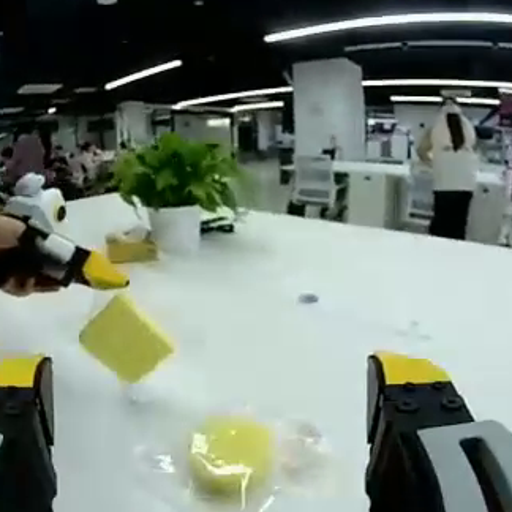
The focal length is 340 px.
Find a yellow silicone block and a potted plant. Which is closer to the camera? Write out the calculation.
Yellow silicone block: at (119, 337), depth ~ 31.2 cm
Potted plant: at (176, 176), depth ~ 83.6 cm
Comparison: 31.2 < 83.6
Closer: yellow silicone block
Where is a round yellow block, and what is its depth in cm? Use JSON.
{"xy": [231, 449], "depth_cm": 24.1}
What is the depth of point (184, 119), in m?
5.377
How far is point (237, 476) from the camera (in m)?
0.214
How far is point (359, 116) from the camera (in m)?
4.925
